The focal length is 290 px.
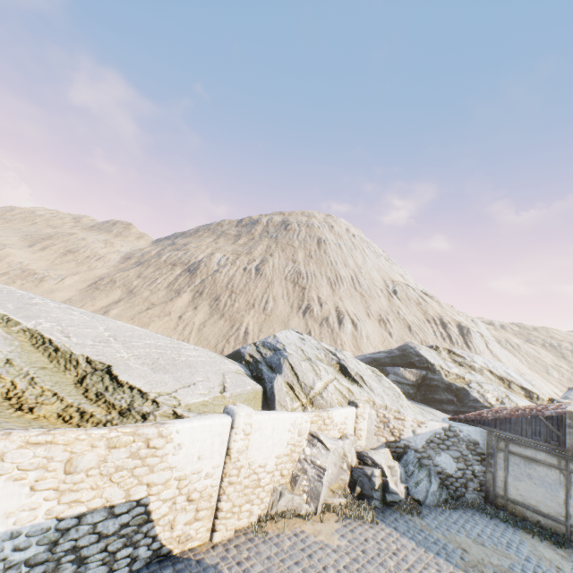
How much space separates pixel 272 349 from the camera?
1564cm

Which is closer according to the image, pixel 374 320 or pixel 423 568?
pixel 423 568

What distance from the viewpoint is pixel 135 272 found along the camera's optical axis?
59375 mm

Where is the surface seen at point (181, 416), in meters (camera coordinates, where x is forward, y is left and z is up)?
(9.12, 3.35, -4.15)

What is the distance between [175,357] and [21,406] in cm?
485

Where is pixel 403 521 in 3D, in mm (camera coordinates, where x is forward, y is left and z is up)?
(9797, -3995, -8036)

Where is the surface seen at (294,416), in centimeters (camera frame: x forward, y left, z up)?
(970, -26, -441)

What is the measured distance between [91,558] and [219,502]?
9.32 ft

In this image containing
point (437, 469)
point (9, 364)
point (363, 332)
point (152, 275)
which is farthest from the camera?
point (152, 275)

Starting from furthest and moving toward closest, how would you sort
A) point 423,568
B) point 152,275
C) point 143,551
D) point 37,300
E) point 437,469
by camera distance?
point 152,275
point 437,469
point 37,300
point 423,568
point 143,551

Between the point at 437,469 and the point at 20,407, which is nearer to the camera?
the point at 20,407

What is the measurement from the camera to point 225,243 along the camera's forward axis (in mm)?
75438

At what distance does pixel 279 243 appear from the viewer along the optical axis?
7200 cm

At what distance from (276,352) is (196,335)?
95.5 feet

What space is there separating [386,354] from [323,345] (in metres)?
10.4

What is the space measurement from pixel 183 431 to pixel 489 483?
12.8 meters

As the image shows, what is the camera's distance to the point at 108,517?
5887mm

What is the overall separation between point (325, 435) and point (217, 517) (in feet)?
14.3

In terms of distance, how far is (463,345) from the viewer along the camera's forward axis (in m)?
49.7

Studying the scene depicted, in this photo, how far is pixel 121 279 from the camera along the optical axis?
56188mm

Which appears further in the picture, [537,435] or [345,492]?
[537,435]

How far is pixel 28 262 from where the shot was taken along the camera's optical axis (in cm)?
5950

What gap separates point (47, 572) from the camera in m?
5.20
